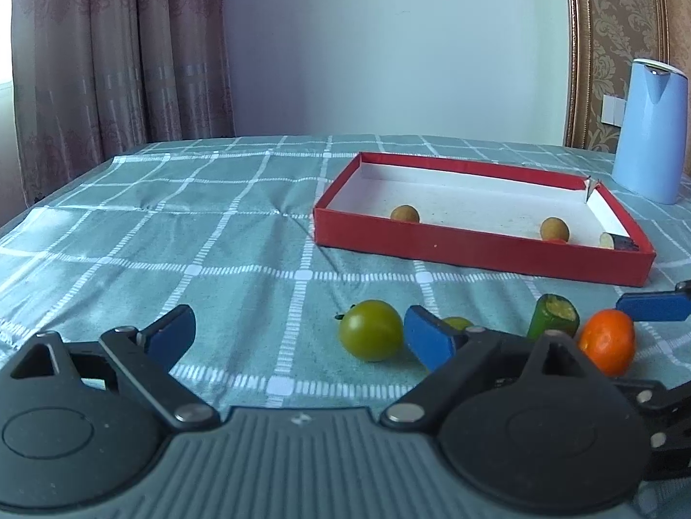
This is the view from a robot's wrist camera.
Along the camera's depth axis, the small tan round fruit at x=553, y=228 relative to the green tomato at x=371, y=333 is farther.
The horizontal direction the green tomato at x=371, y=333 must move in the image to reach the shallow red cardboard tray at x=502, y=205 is right.
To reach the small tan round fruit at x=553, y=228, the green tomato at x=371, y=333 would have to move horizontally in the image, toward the right.
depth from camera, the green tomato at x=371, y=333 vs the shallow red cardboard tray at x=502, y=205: closer
